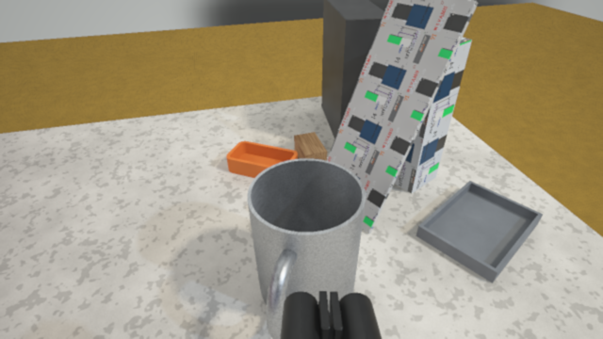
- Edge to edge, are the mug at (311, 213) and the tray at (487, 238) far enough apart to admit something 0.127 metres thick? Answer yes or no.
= No
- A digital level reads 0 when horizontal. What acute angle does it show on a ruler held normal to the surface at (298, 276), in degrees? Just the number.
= 0
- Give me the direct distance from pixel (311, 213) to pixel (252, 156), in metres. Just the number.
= 0.158
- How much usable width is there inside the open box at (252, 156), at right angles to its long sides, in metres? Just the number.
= 0.033
